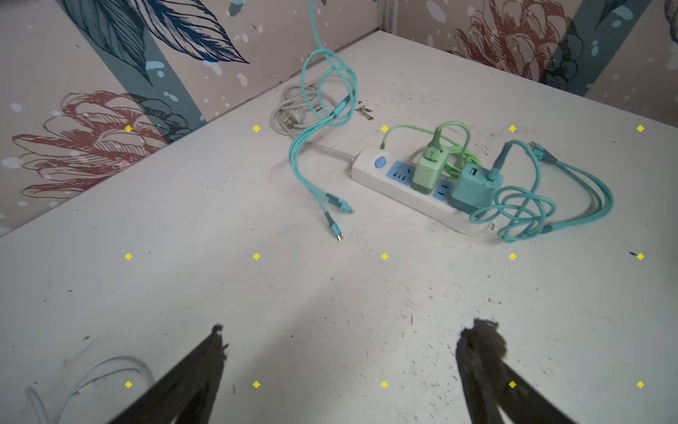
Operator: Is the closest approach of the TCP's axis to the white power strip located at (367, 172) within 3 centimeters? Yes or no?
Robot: No
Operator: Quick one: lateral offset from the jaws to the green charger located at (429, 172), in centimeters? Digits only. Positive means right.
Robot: +11.0
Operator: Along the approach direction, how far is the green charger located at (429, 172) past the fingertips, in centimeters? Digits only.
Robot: 20.1
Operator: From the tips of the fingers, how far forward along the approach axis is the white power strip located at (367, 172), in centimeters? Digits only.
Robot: 26.2
